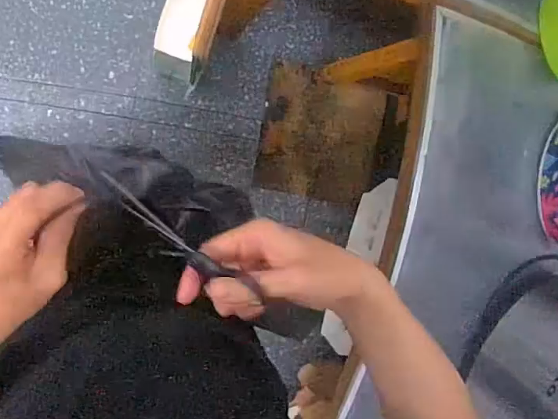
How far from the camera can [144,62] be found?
52.99 inches

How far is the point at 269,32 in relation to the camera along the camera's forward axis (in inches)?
56.53

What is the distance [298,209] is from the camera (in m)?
1.553

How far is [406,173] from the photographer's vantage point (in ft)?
2.659

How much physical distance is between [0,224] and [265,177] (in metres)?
1.246

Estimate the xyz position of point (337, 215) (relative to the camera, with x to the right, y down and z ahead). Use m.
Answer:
(0.194, 0.022, 1.584)

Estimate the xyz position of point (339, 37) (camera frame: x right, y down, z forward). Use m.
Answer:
(0.220, -0.525, 1.472)

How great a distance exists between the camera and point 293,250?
0.373 meters

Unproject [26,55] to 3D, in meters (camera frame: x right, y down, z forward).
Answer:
(-0.740, -0.473, 1.256)

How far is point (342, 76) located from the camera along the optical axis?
4.842 feet

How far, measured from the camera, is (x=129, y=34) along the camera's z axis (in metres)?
1.316

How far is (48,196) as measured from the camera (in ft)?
0.979

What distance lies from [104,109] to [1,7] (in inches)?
18.46

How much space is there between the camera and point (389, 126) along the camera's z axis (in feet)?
4.977
